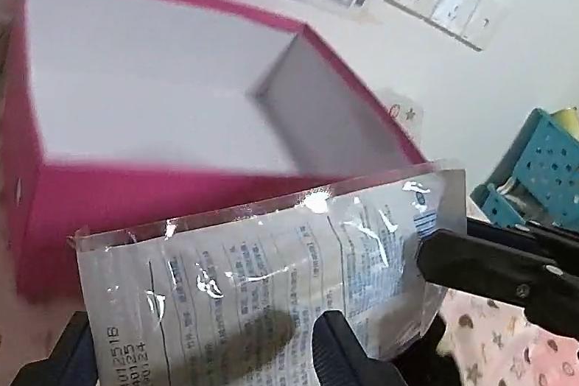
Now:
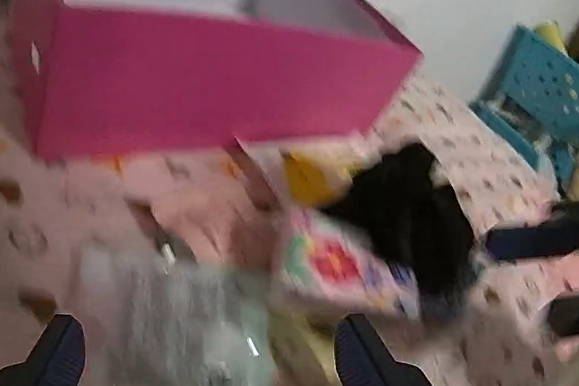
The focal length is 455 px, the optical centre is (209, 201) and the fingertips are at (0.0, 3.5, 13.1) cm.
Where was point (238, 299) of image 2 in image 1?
out of view
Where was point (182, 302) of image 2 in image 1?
out of view
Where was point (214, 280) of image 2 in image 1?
out of view
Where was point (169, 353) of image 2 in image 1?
out of view
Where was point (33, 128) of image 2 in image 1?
[16, 259]
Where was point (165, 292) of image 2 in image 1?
out of view
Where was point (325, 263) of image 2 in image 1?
out of view
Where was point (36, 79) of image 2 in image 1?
[19, 214]
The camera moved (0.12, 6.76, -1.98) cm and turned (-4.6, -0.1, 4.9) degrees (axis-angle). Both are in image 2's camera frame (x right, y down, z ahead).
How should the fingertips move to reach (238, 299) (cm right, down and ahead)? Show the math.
Same point in image 1: out of view, so can't triangulate
Estimated depth ≈ 21.5 cm
Right of the camera = (x - centre x) × depth / focal length = (238 - 209) × 21.5 / 455 = 1.4 cm
Down from the camera = (y - centre y) × depth / focal length = (299 - 201) × 21.5 / 455 = 4.6 cm
Offset = (right, down, depth) - fingertips = (1.4, 4.6, 21.5) - (0.0, 3.5, 13.1) = (1.4, 1.1, 8.4) cm
Is that point where the fingertips would close? no
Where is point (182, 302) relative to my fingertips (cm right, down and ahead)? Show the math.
Same point in image 1: out of view, so can't triangulate
Estimated depth ≈ 20.5 cm
Right of the camera = (x - centre x) × depth / focal length = (182 - 209) × 20.5 / 455 = -1.2 cm
Down from the camera = (y - centre y) × depth / focal length = (302 - 201) × 20.5 / 455 = 4.6 cm
Offset = (right, down, depth) - fingertips = (-1.2, 4.6, 20.5) - (0.0, 3.5, 13.1) = (-1.2, 1.1, 7.4) cm
Is that point where the fingertips would close? no
